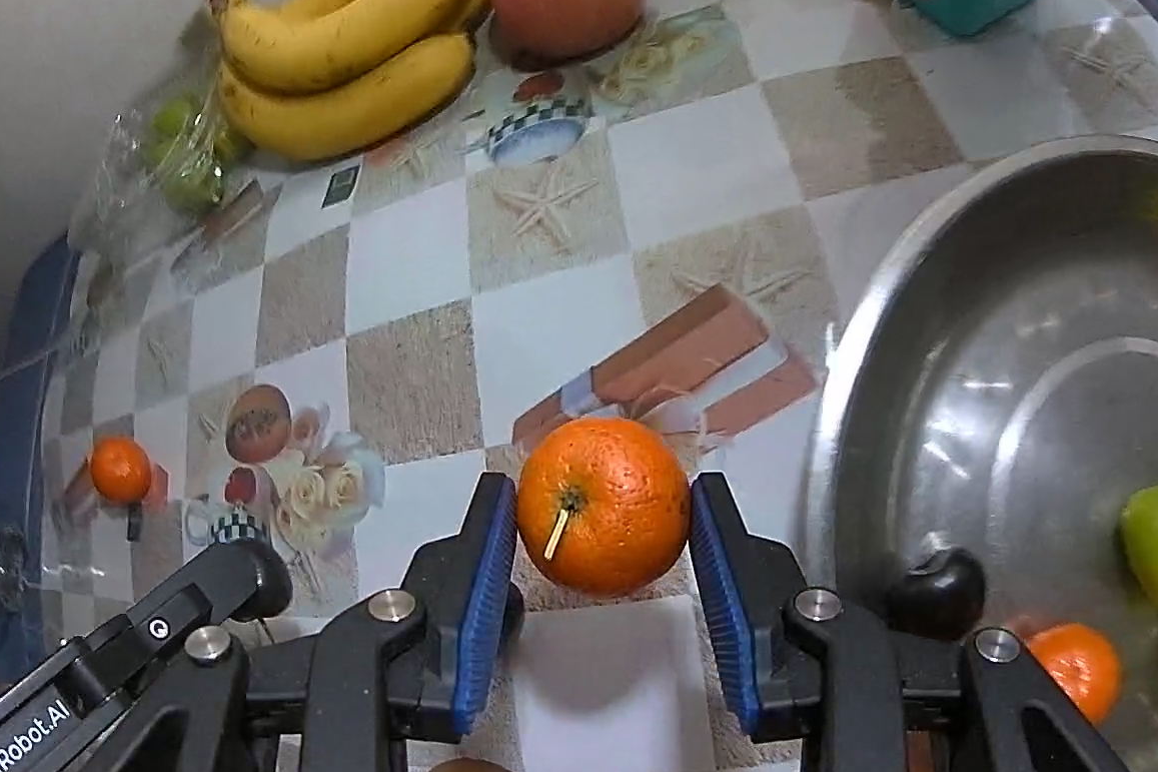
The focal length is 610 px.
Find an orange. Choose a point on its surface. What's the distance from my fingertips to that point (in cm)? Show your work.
Where the fingertips would meet: at (600, 502), depth ≈ 12.9 cm
Orange: at (601, 474), depth ≈ 11.0 cm
Forward = object depth - fingertip depth = 11.0 - 12.9 = -1.9 cm
Right of the fingertips ≈ 0.0 cm
Down from the fingertips ≈ -1.1 cm
Straight-line distance = sqrt(forward^2 + right^2 + down^2) = sqrt((-1.9)^2 + 0.0^2 + (-1.1)^2) = 2.2 cm
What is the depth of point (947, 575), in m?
0.137
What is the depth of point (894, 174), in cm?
19.9
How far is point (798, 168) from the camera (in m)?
0.213
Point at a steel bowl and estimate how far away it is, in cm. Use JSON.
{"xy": [1096, 324], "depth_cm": 15.7}
